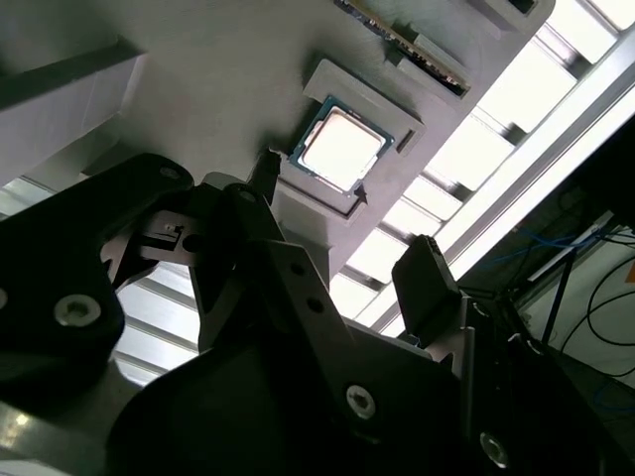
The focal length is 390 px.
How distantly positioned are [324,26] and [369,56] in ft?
0.08

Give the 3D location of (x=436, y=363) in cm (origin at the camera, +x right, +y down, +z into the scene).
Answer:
(2.8, 3.0, 9.1)

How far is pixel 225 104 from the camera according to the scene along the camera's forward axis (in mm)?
187

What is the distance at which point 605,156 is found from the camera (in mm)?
991

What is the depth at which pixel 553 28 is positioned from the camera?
17.5 cm

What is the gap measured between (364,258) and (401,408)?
17.5 centimetres

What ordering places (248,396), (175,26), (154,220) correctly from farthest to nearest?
(175,26) > (154,220) > (248,396)

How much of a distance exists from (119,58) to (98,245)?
4.79 inches

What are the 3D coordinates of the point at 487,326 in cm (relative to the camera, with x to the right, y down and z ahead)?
(4.8, 2.6, 10.9)

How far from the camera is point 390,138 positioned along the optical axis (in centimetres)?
18.5

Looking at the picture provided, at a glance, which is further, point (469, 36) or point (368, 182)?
point (368, 182)

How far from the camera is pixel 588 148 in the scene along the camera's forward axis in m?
0.20

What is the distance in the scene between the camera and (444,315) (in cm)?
12.4

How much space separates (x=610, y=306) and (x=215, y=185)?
1473mm

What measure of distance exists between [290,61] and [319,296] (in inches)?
5.17

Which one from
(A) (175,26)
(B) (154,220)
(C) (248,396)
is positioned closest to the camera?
(C) (248,396)

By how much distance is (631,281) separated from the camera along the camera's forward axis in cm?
115.8

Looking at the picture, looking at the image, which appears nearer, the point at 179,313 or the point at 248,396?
the point at 248,396

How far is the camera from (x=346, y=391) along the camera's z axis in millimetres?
65

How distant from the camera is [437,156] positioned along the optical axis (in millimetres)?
208

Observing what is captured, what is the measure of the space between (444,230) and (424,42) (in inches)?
4.58

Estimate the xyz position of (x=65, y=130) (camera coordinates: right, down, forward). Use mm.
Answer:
(-90, -38, 139)

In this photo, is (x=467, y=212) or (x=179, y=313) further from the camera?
(x=179, y=313)
